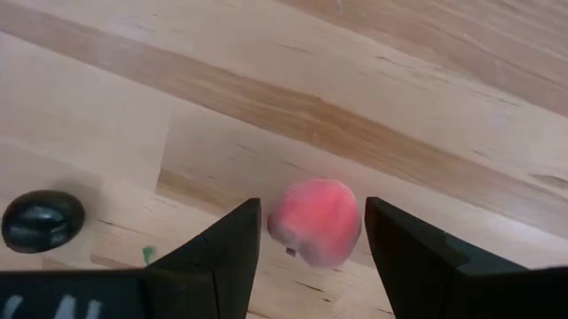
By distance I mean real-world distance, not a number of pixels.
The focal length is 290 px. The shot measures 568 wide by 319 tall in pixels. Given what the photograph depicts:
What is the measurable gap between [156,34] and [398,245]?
10.9 cm

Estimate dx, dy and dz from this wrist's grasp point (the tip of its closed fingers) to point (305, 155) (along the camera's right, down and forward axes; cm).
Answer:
(-0.4, -2.0, 0.9)

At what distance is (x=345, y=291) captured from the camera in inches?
5.41

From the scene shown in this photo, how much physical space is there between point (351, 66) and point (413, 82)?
0.95 inches

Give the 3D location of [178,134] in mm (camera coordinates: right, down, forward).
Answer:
(-45, -11, 117)

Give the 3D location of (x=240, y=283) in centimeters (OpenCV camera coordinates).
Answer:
(-1.3, 3.4, 7.8)

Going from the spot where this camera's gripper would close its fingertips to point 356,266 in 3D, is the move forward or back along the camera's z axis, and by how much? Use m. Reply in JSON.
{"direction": "forward", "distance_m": 0.024}

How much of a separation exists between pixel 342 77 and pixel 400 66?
2.2 centimetres

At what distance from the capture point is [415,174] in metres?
0.12

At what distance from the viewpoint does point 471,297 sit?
5.3 cm

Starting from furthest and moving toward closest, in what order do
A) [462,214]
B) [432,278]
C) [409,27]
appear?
1. [462,214]
2. [409,27]
3. [432,278]

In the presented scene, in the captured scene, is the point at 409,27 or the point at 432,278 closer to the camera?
the point at 432,278

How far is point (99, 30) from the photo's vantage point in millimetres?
106

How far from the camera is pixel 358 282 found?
0.14m

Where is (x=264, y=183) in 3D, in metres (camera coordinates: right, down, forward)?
(-0.010, 0.010, 0.122)

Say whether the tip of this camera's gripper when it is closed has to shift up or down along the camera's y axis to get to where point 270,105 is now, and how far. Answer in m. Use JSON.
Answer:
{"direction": "up", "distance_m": 0.040}

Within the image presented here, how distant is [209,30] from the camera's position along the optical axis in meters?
0.10

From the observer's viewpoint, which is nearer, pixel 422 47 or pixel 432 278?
pixel 432 278

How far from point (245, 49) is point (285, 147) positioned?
40mm

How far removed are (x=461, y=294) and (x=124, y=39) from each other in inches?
5.10

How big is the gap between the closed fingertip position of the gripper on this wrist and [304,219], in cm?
0.6

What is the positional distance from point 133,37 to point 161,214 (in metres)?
0.07

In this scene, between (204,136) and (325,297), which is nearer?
(204,136)

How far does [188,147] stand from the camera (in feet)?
0.39

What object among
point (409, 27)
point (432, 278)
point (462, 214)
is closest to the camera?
point (432, 278)

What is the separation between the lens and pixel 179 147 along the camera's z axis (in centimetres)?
11.8

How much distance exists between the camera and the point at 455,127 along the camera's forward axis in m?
0.11
